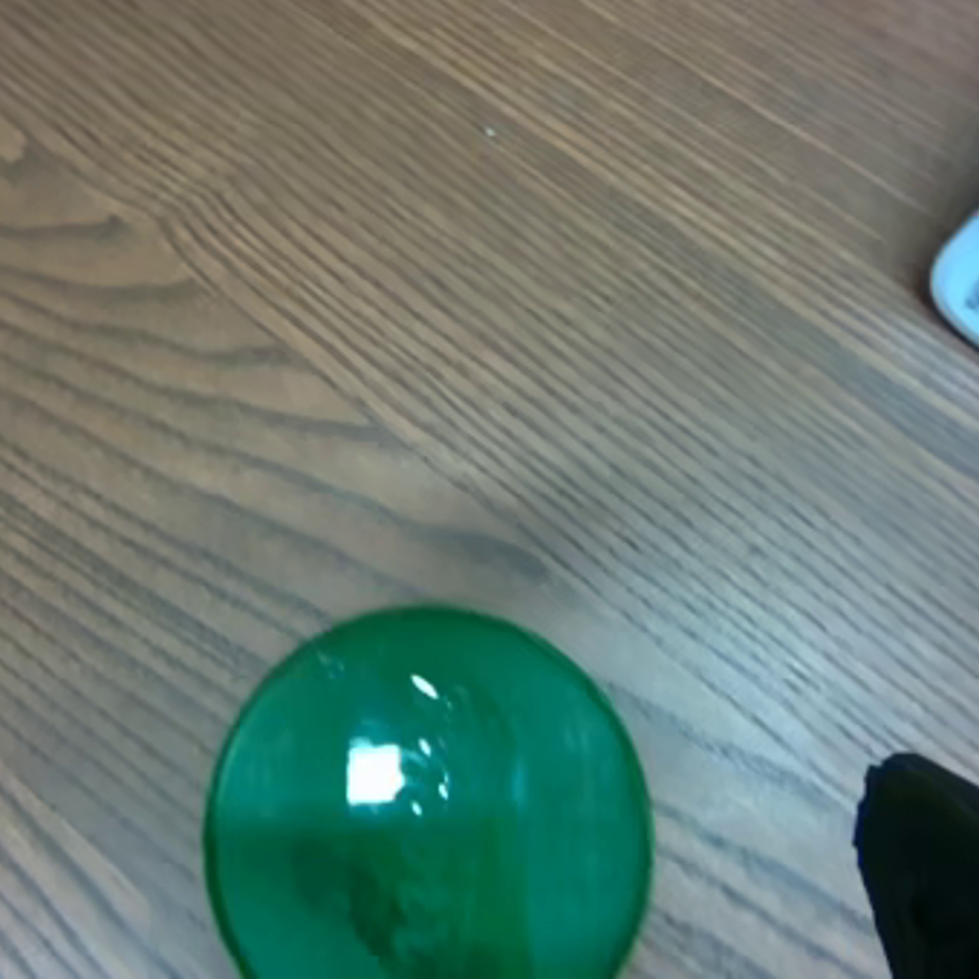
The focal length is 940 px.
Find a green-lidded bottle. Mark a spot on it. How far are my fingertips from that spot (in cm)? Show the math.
Where the fingertips would meet: at (414, 799), depth ≈ 9.5 cm
Green-lidded bottle: at (428, 804), depth ≈ 13.1 cm
Ahead = object depth - fingertip depth = 13.1 - 9.5 = 3.6 cm
Right of the fingertips ≈ 0.2 cm
Down from the fingertips ≈ 1.4 cm
Distance = sqrt(ahead^2 + right^2 + down^2) = sqrt(3.6^2 + 0.2^2 + 1.4^2) = 3.9 cm
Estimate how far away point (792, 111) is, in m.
0.253
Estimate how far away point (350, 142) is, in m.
0.260
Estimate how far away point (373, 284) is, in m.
0.248
